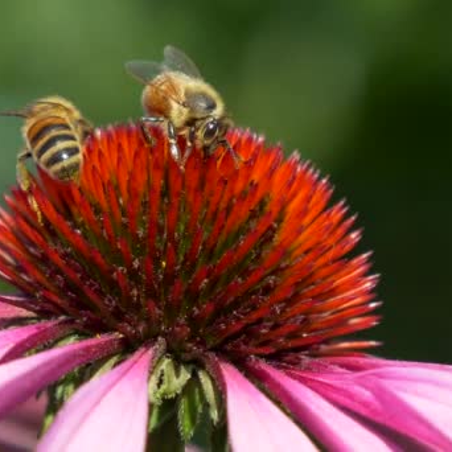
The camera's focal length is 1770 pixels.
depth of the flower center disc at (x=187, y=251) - 16.3 centimeters
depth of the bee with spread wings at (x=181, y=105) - 17.6 centimeters
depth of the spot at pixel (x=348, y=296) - 16.8 centimeters
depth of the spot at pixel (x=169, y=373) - 15.0 centimeters
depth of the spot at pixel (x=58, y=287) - 16.1 centimeters
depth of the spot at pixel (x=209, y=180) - 16.7 centimeters
